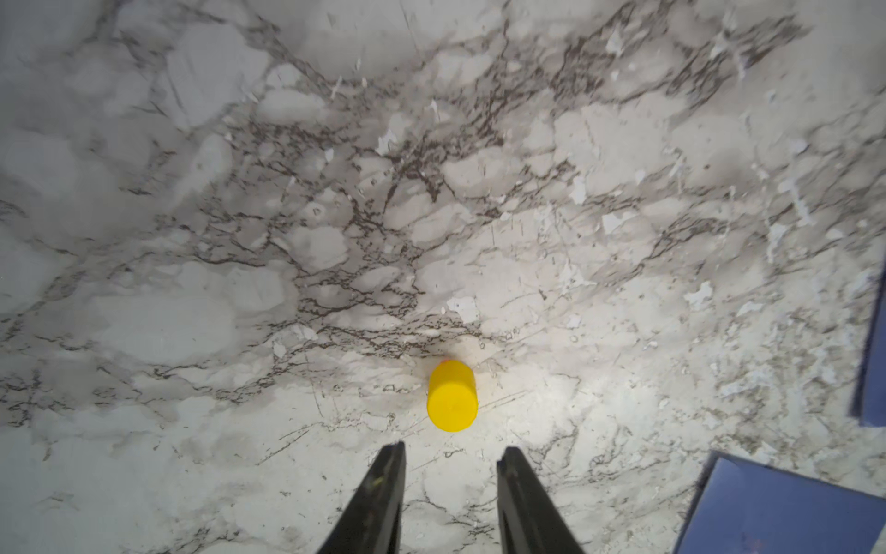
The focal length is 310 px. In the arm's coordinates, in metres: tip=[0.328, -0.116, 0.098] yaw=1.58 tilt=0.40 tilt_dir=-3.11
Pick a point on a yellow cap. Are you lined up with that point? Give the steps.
Yellow cap: pixel (453, 405)
Where the gripper would land: (448, 385)
Gap right in the image ~ 0.003 m
Gap up in the image ~ -0.010 m
Image right, in the arm's axes = (cos(yaw), sin(yaw)) = (cos(1.58), sin(1.58)) = (-0.009, 1.000)
Image up, in the arm's axes = (-sin(yaw), cos(yaw)) = (-1.000, -0.009)
Move = gap right * image right + gap up * image up = 0.003 * (-0.009, 1.000) + (-0.010) * (-1.000, -0.009) = (0.010, 0.003) m
Target = tip + move = (0.328, -0.116) + (0.010, 0.003) = (0.338, -0.113) m
Length of the move = sqrt(0.010**2 + 0.003**2) = 0.010 m
Lined up (within 0.02 m)? 0.010 < 0.02, so yes
